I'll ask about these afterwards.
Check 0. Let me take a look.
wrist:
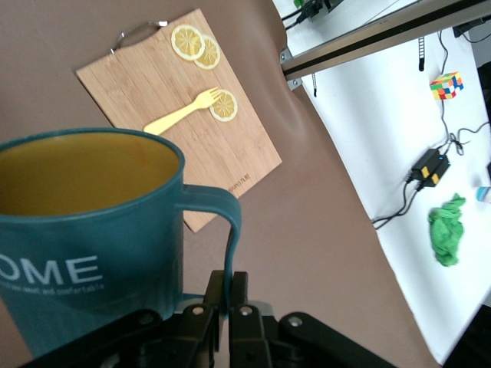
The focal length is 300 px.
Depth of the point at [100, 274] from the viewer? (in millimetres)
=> 103 millimeters
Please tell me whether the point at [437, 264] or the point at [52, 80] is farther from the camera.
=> the point at [437, 264]
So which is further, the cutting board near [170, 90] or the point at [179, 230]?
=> the cutting board near [170, 90]
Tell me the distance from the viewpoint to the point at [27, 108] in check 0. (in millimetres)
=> 431 millimeters
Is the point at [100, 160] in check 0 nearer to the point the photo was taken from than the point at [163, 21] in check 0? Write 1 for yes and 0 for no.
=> 1
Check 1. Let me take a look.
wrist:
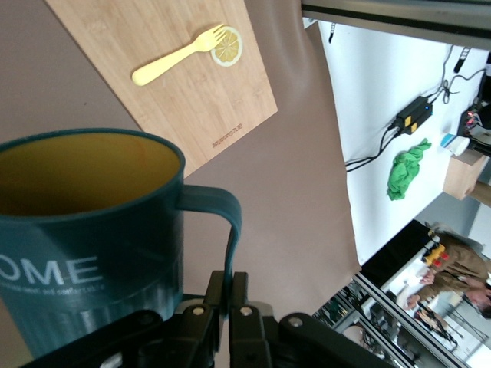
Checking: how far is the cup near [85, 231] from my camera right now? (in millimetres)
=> 92 millimeters
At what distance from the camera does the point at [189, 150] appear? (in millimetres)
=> 534 millimeters
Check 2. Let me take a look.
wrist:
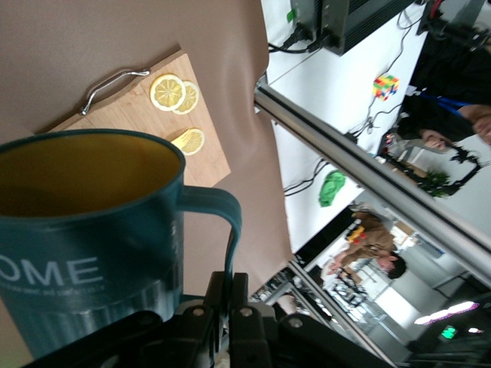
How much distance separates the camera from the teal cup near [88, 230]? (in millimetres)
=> 93 millimeters
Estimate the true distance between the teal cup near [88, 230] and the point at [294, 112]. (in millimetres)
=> 509 millimeters
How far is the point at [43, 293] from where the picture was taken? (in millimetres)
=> 100 millimeters
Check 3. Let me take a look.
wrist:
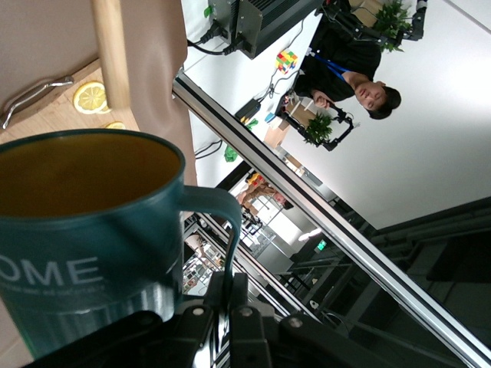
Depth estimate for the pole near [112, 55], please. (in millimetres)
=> 147 millimeters
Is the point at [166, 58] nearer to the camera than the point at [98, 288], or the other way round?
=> the point at [98, 288]
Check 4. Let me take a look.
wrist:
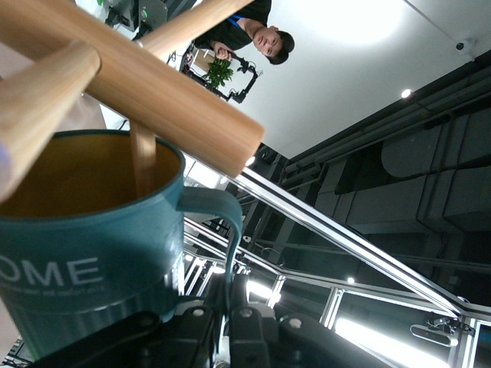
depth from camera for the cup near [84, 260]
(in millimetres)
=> 94 millimeters
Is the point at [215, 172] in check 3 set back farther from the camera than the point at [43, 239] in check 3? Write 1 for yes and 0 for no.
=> 1
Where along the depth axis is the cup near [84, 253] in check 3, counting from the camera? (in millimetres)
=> 95 millimeters
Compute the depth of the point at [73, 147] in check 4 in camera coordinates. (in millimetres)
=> 146 millimeters
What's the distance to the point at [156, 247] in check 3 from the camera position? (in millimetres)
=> 112 millimeters
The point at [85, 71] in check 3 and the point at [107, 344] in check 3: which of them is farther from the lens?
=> the point at [85, 71] in check 3
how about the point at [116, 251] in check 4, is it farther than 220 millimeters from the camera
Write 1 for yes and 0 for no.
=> 0
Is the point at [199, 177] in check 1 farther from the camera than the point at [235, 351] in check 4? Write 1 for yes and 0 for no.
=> 1
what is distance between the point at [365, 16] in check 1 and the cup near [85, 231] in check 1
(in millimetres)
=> 467 millimeters
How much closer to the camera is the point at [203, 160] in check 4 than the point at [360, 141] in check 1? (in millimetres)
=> 749 millimeters
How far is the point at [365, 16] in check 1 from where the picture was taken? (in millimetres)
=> 418 millimeters
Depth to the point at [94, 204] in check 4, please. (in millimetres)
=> 162 millimeters
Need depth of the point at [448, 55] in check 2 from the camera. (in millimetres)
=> 1476 millimeters
